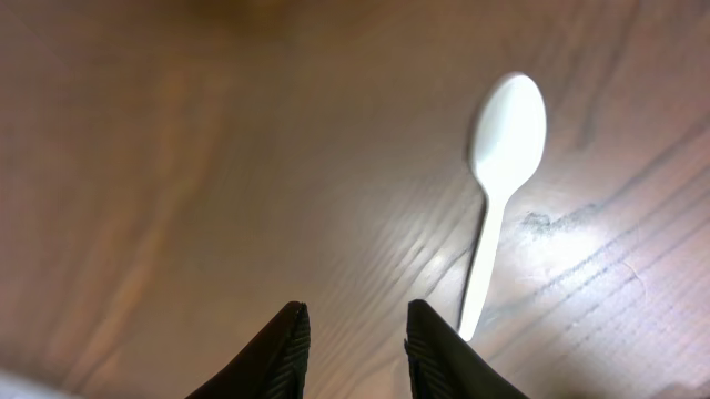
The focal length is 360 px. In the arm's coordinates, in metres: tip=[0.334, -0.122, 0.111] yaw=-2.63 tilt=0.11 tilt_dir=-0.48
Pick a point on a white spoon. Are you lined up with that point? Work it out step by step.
White spoon: at (506, 149)
Going straight down, the gripper lands at: (365, 187)
Gap right in the image ≈ 0.076 m
Gap up in the image ≈ 0.025 m
Image right, in the arm's axes = (cos(yaw), sin(yaw)) = (cos(-2.63), sin(-2.63)) = (-0.872, -0.490)
Image up, in the arm's axes = (-sin(yaw), cos(yaw)) = (0.490, -0.872)
Move = gap right · image right + gap up · image up = 0.076 · (-0.872, -0.490) + 0.025 · (0.490, -0.872) = (-0.054, -0.059) m
New position = tip + move = (0.334, -0.122) + (-0.054, -0.059) = (0.280, -0.181) m
Distance to move = √((-0.054)² + (-0.059)²) = 0.080 m
Lined up (within 0.02 m)? 0.080 ≥ 0.02, so no
